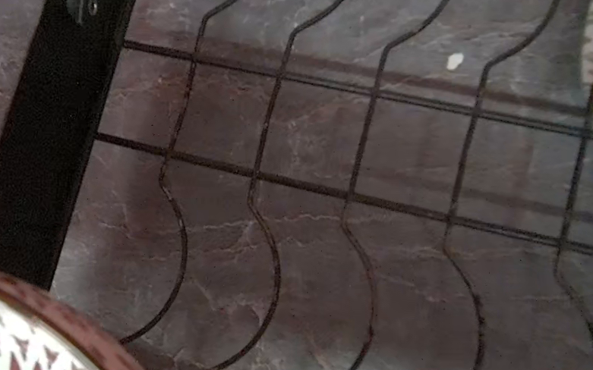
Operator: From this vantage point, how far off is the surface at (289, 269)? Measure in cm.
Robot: Roughly 20.8 cm.
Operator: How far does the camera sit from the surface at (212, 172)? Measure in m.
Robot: Approximately 0.218 m.
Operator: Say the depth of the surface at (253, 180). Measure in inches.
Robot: It's roughly 8.3 in from the lens.
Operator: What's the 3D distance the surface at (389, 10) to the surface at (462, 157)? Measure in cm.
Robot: About 6.6 cm, straight-line.
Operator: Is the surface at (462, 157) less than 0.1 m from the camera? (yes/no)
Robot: No
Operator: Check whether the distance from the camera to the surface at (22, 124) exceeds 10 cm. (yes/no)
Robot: Yes
